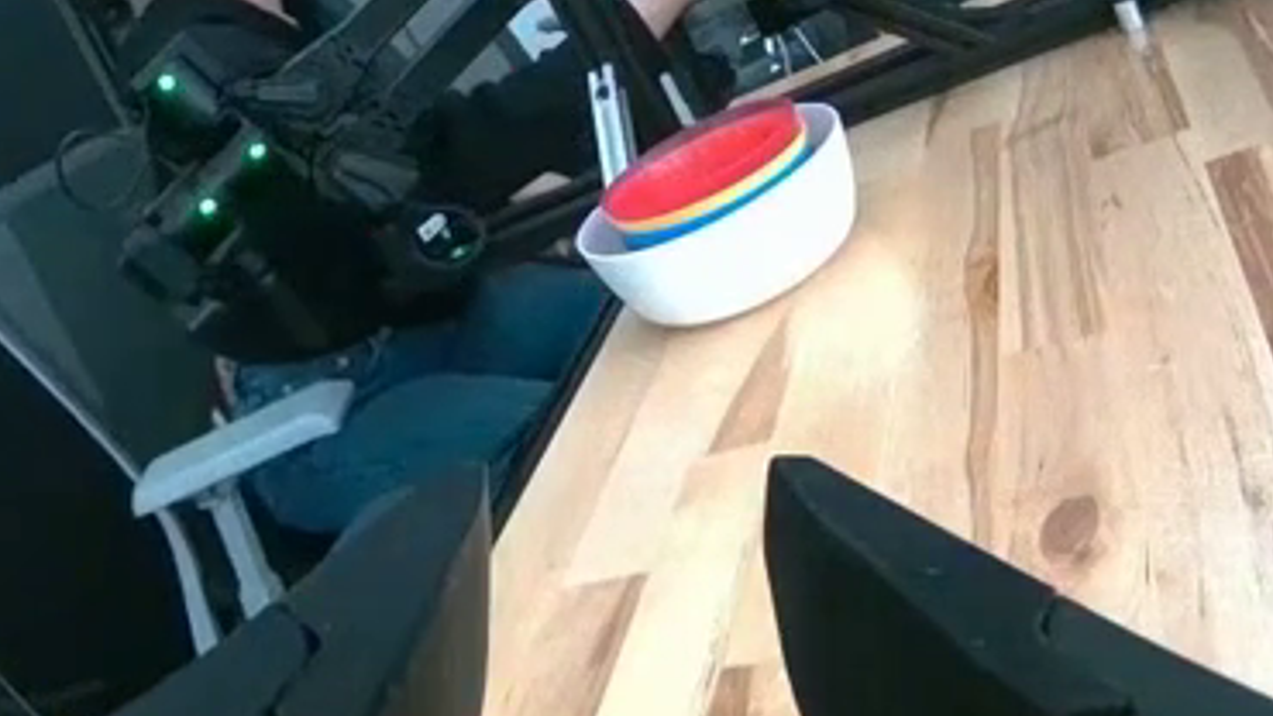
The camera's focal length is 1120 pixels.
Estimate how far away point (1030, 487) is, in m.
0.370
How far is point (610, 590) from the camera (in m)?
0.449
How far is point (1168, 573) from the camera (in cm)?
31.2
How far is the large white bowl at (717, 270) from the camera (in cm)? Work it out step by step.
Physical size ≈ 14.2 cm
Edges: (613, 289), (852, 167)
Apparent size = sqrt((852 - 613)^2 + (289 - 167)^2) = 268 px
Depth = focal length * physical size / apparent size = 1120 * 14.2 / 268 = 59.3 cm
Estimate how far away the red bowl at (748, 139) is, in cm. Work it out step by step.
Physical size ≈ 11.7 cm
Edges: (607, 208), (795, 114)
Apparent size = sqrt((795 - 607)^2 + (208 - 114)^2) = 210 px
Depth = focal length * physical size / apparent size = 1120 * 11.7 / 210 = 62.4 cm
